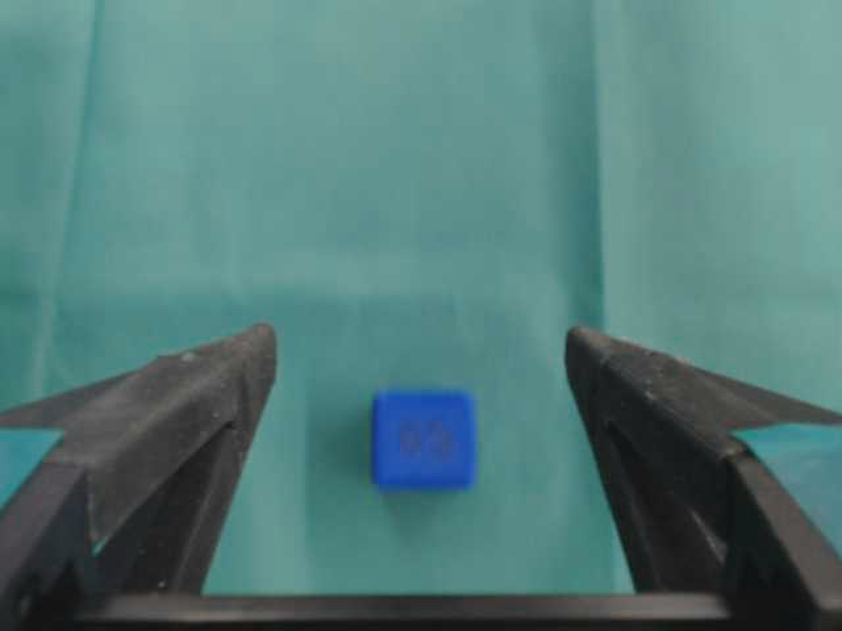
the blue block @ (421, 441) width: 1.6 inches
